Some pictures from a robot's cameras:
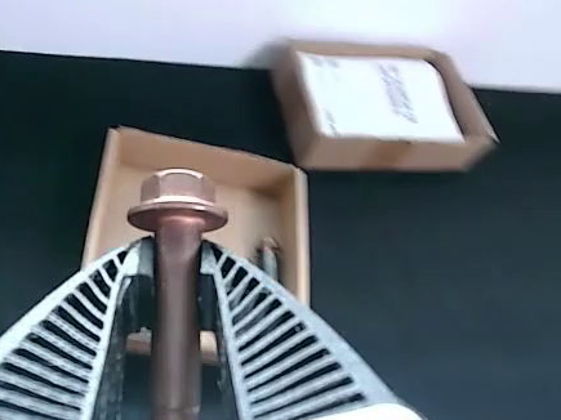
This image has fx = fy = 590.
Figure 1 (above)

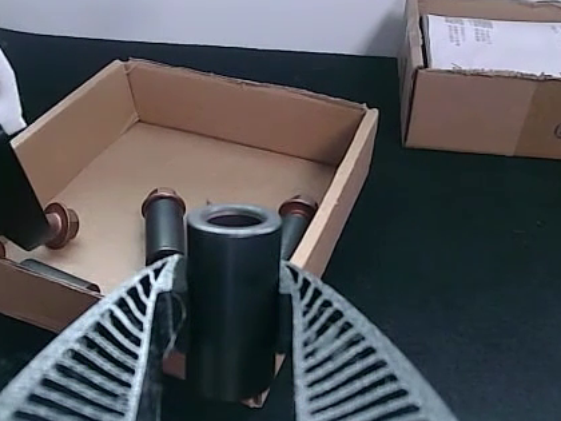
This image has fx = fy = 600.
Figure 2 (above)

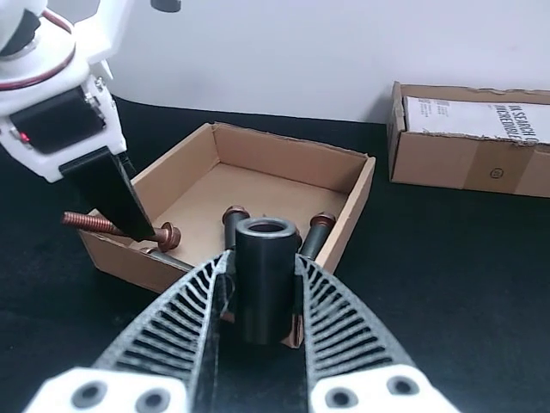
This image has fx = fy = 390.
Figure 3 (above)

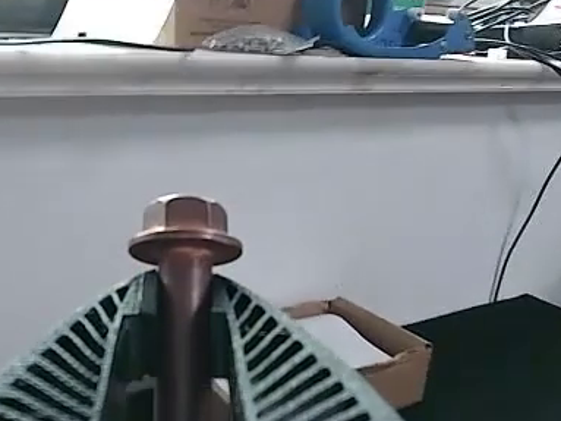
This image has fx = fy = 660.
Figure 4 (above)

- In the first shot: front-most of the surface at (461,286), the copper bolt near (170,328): copper bolt near (170,328)
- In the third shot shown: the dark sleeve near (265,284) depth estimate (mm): 123
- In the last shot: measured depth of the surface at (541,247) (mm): 920
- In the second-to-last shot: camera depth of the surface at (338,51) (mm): 400
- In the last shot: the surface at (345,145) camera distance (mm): 671
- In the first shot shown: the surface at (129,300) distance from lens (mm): 120
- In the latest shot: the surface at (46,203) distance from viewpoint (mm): 493
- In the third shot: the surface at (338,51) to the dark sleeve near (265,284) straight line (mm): 337
